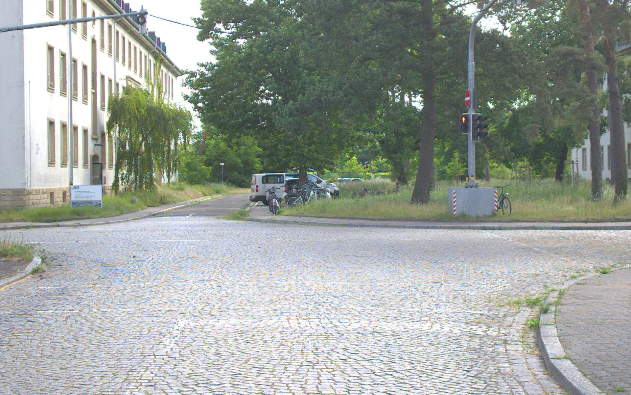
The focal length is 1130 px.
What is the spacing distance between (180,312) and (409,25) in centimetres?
3168

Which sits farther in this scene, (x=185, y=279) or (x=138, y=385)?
(x=185, y=279)

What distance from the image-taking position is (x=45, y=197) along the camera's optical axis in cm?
4912

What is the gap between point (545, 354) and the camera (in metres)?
10.2

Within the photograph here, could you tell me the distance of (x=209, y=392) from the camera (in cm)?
794

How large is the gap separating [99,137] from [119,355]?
2136 inches

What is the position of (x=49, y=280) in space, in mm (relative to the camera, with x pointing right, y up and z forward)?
(-4040, -1321, 17206)

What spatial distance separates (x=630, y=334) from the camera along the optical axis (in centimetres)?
1054

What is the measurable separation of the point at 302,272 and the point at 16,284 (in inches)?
171

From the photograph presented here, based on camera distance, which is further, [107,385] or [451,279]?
[451,279]

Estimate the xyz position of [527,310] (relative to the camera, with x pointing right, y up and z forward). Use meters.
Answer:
(2.57, -1.40, 13.50)

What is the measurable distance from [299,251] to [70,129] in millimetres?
34529

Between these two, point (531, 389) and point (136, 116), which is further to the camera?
point (136, 116)

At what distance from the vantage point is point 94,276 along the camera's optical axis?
17349 mm

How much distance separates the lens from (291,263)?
19.5m

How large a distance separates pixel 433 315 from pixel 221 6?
44.8 metres

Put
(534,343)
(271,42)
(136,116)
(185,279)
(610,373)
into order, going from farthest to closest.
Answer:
1. (136,116)
2. (271,42)
3. (185,279)
4. (534,343)
5. (610,373)

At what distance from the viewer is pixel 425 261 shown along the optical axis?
20022 millimetres

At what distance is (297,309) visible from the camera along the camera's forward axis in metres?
12.8

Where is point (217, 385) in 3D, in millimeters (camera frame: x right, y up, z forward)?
(-703, -1390, 8220)

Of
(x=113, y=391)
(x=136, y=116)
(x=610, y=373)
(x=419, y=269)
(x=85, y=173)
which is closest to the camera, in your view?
(x=113, y=391)

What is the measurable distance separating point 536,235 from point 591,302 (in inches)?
587

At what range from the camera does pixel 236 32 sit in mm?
59219
